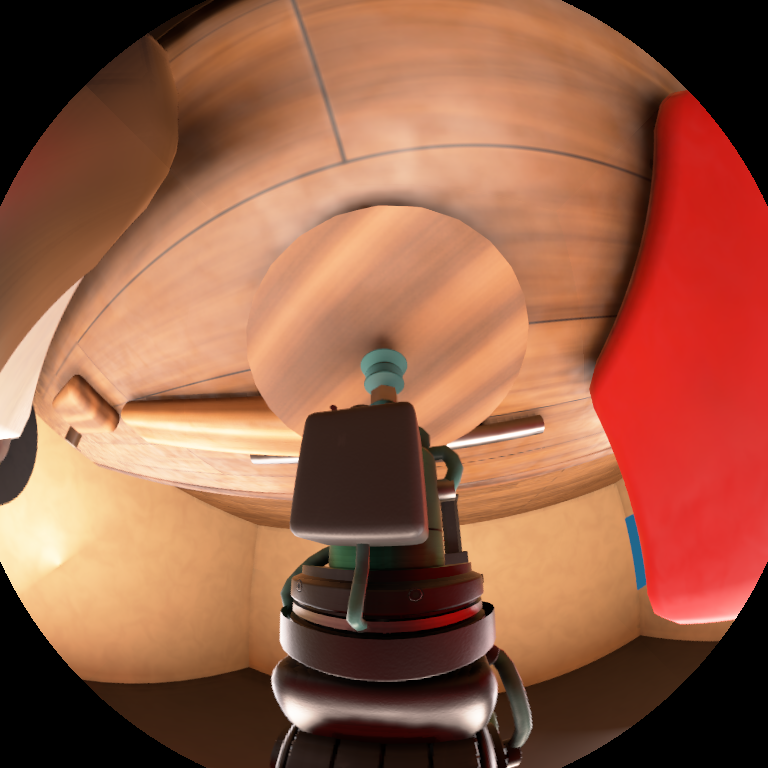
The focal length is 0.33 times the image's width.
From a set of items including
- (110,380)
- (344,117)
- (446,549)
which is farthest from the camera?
(446,549)

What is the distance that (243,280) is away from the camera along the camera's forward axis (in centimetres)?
15.8

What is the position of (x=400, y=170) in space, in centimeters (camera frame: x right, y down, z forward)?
(0.9, -12.1, 10.9)

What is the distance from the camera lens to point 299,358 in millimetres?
143

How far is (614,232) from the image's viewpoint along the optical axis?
0.11 meters

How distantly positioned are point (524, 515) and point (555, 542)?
746 mm

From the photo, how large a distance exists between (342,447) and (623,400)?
232mm

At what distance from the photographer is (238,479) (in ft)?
1.64

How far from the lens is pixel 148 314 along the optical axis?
16.6 cm

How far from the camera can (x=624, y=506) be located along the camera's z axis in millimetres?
2641

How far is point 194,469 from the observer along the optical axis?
486 mm

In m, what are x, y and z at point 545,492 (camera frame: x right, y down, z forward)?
(1.883, 1.265, 2.373)

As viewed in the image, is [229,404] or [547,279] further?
[229,404]

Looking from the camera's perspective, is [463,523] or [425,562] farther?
[463,523]

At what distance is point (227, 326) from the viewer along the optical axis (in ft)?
0.62

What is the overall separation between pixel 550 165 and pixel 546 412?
29.1cm

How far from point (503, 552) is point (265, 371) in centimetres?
428.7

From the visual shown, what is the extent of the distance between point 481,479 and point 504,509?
3.07 meters

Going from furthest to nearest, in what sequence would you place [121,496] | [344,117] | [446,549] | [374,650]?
[121,496]
[446,549]
[344,117]
[374,650]

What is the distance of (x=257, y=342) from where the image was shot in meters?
0.13

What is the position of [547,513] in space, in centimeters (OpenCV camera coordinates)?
(265.2, 210.0, 317.0)

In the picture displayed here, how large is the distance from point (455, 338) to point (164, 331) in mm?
265

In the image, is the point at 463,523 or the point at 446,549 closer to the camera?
the point at 446,549
